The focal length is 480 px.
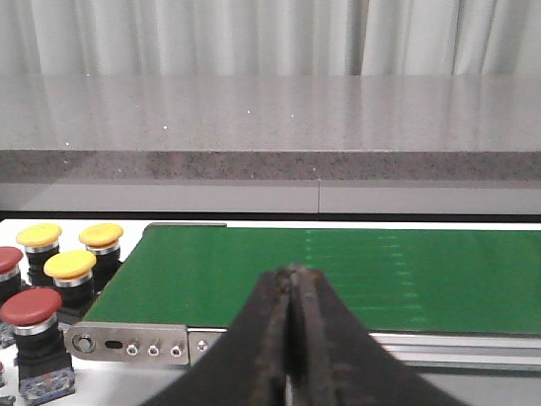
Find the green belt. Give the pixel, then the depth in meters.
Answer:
(365, 272), 0.381 meters

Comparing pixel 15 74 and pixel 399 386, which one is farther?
pixel 15 74

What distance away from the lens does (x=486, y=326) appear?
0.313m

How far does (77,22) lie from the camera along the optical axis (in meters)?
1.018

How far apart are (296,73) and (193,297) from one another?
0.774 metres

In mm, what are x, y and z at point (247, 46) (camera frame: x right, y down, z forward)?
(-49, -329, 1018)

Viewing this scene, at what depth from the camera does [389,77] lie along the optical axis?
3.420 ft

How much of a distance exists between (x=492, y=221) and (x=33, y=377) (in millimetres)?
533

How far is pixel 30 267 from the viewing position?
1.490 ft

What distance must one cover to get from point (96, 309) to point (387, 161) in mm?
382

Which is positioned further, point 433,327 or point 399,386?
point 433,327

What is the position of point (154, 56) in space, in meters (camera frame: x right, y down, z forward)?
(-0.246, -0.311, 1.035)

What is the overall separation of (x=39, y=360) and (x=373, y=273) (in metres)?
0.249

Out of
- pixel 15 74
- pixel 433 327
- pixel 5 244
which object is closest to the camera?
pixel 433 327

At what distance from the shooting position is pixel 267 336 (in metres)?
0.086

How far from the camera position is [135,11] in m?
1.002

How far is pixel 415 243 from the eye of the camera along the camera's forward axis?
16.64 inches

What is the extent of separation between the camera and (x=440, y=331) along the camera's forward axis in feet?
1.019
